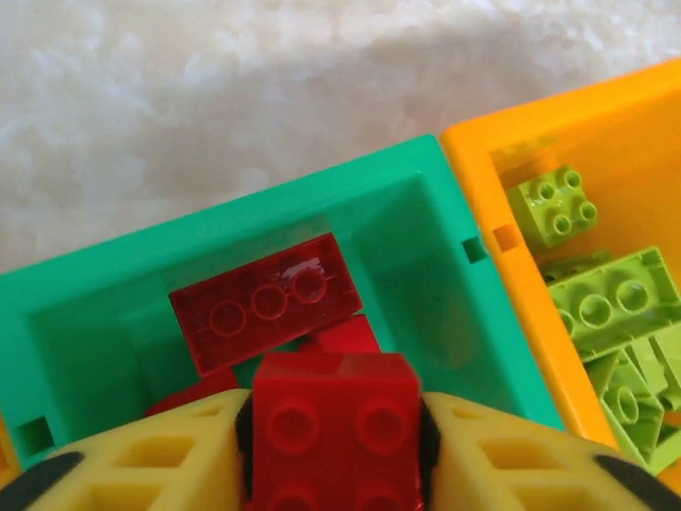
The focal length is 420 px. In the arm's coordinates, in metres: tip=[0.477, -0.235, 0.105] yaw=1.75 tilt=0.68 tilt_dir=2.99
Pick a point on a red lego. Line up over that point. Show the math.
Red lego: pixel (336, 419)
Spot straight below the gripper: (337, 411)
Gap right in the image ≈ -0.004 m
Gap up in the image ≈ 0.002 m
Image right, in the arm's axes = (cos(yaw), sin(yaw)) = (cos(1.75), sin(1.75)) = (-0.178, 0.984)
Image up, in the arm's axes = (-sin(yaw), cos(yaw)) = (-0.984, -0.178)
Move = gap right × image right + gap up × image up = -0.004 × (-0.178, 0.984) + 0.002 × (-0.984, -0.178) = (-0.001, -0.004) m
Goal = tip + move = (0.477, -0.235) + (-0.001, -0.004) = (0.476, -0.239) m
Length of the move = √((-0.001)² + (-0.004)²) = 0.004 m
Lined up already (within 0.02 m)? 0.004 < 0.02, so yes
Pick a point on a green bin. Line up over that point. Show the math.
Green bin: pixel (426, 240)
Spot straight below the gripper: (337, 411)
Gap right in the image ≈ 0.033 m
Gap up in the image ≈ 0.045 m
Image right, in the arm's axes = (cos(yaw), sin(yaw)) = (cos(1.75), sin(1.75)) = (-0.178, 0.984)
Image up, in the arm's axes = (-sin(yaw), cos(yaw)) = (-0.984, -0.178)
Move = gap right × image right + gap up × image up = 0.033 × (-0.178, 0.984) + 0.045 × (-0.984, -0.178) = (-0.050, 0.024) m
Goal = tip + move = (0.477, -0.235) + (-0.050, 0.024) = (0.427, -0.211) m
Length of the move = √((-0.050)² + 0.024²) = 0.055 m
Lined up already (within 0.02 m)? 0.055 ≥ 0.02, so no
